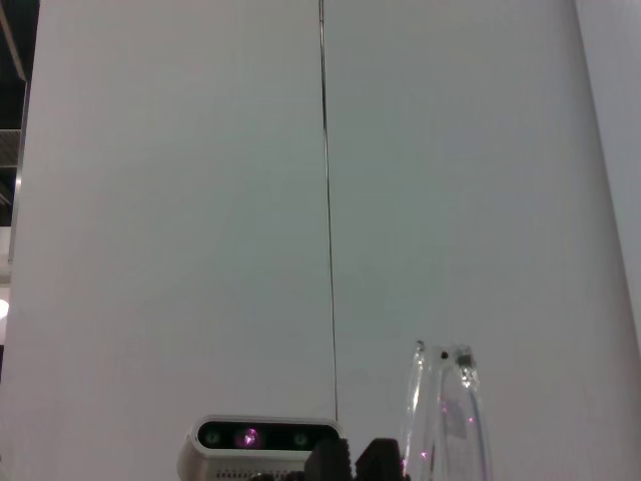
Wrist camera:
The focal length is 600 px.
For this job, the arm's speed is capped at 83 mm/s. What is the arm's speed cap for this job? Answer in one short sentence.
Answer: The arm's speed is capped at 83 mm/s.
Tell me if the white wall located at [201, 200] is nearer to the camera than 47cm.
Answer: No.
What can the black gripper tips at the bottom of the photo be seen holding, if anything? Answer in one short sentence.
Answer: Nothing can be seen held between the black tips.
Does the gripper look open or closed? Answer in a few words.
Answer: Nearly closed
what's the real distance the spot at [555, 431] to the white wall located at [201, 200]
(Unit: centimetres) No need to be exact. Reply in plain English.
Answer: The segment joining the spot at [555, 431] and the white wall located at [201, 200] has a length of 48cm.
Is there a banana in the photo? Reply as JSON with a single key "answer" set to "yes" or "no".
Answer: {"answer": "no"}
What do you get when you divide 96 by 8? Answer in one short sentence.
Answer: Dividing 96 by 8 gives 12.
